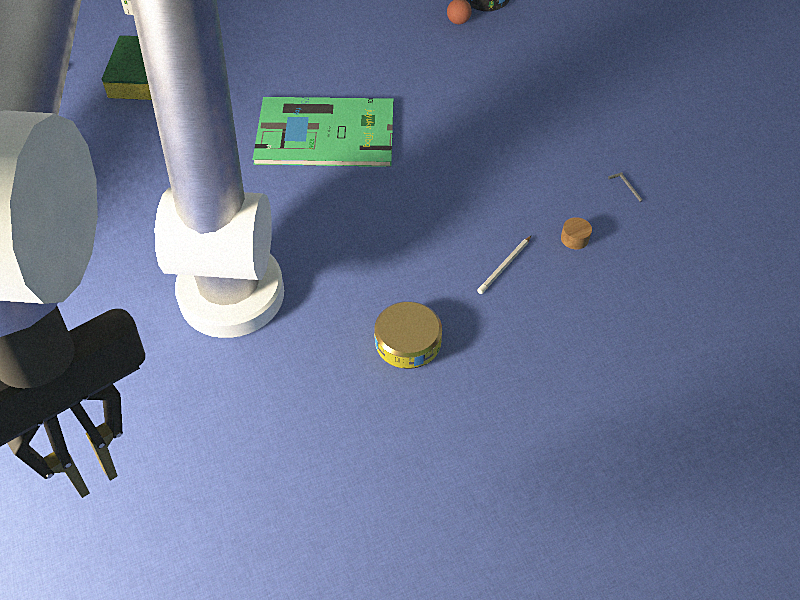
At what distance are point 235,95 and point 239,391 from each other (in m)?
0.553

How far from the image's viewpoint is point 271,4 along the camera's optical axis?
149.5 cm

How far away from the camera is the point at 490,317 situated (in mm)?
1093

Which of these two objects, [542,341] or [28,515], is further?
[542,341]

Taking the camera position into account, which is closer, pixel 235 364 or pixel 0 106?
pixel 0 106

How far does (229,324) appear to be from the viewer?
1.046m

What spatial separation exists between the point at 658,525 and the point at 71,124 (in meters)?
0.744

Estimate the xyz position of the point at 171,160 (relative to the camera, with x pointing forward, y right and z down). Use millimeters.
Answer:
(895, -245, -150)

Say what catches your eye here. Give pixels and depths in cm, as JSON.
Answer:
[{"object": "pencil", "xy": [503, 265], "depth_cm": 113.4}, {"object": "book", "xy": [324, 132], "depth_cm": 128.3}]

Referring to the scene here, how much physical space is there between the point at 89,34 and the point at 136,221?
45.9 cm

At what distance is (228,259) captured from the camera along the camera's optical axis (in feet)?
3.171

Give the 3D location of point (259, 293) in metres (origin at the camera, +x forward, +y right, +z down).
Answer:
(1.071, -0.181, -0.008)

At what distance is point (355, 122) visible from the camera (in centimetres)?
129.7

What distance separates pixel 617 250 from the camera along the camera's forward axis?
116.1 cm

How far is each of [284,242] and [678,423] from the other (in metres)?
0.571

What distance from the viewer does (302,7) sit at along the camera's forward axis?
1490mm

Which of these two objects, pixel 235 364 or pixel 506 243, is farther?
pixel 506 243

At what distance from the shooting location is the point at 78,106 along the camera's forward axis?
1332 mm
